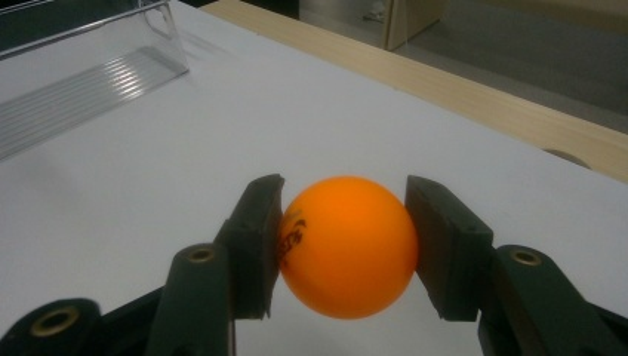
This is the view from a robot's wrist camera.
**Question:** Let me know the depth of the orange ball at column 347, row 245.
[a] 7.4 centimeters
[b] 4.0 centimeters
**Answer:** [a]

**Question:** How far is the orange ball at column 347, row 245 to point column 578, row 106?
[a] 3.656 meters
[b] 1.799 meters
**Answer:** [b]

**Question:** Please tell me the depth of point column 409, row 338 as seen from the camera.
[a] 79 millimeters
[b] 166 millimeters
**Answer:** [b]

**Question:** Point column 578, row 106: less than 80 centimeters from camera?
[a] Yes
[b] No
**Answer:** [b]

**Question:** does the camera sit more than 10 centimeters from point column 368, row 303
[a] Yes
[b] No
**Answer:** [b]

